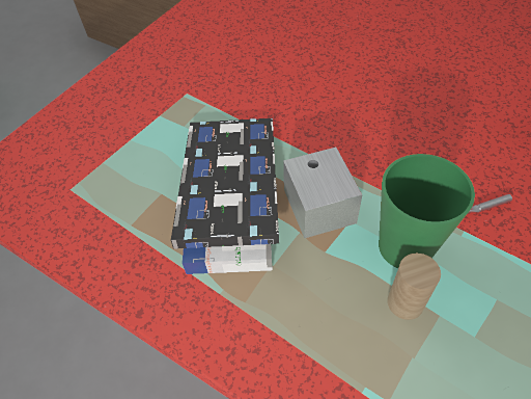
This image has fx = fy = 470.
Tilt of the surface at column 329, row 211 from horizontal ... 90°
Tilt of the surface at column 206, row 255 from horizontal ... 0°
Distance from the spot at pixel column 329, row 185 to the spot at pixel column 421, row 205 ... 10 cm
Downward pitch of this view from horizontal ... 53°
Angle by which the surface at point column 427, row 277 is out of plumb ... 90°
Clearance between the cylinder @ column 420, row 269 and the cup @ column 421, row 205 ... 1 cm
